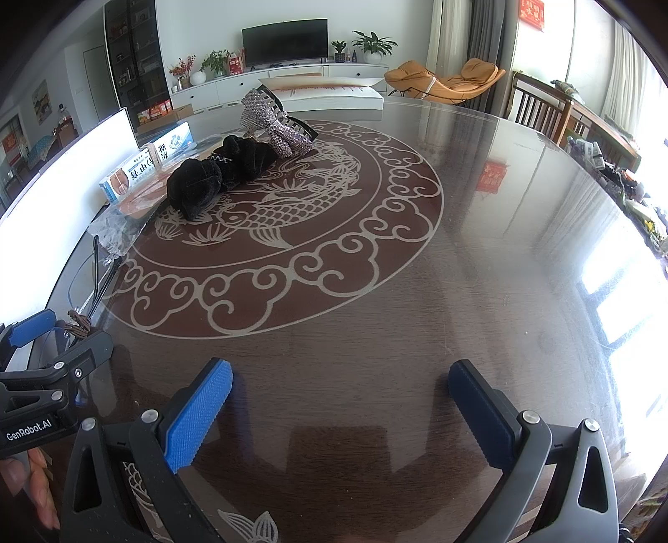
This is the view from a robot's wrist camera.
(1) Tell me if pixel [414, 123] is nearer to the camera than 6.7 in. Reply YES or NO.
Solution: NO.
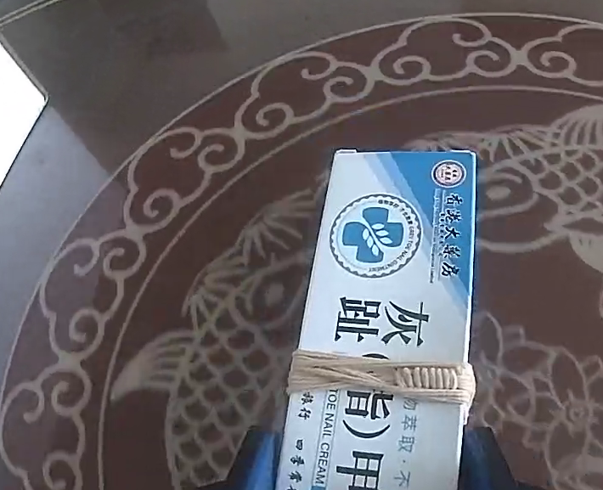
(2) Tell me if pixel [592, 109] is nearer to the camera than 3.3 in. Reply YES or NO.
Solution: NO.
